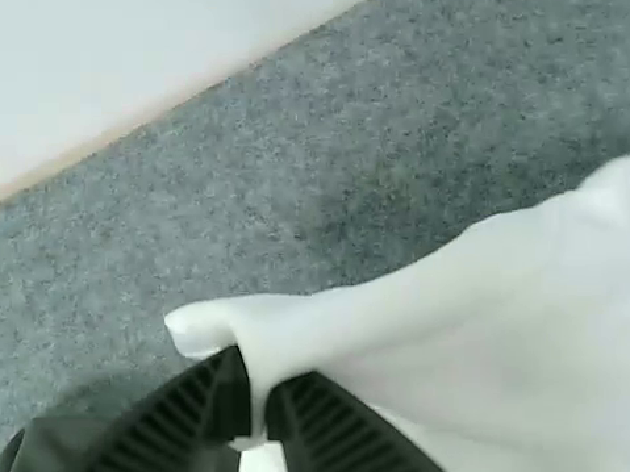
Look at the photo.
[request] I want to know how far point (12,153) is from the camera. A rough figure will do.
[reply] 33 cm
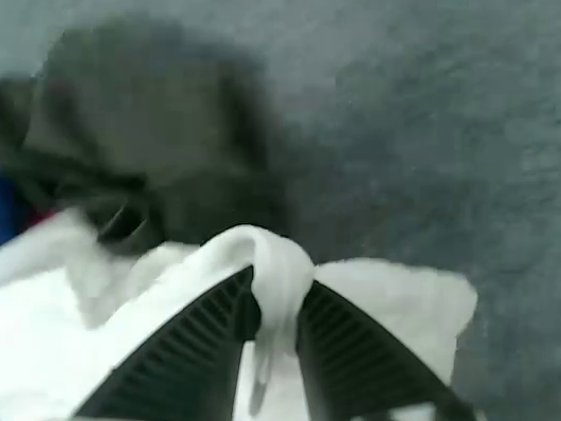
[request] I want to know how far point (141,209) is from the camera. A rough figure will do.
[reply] 25 cm
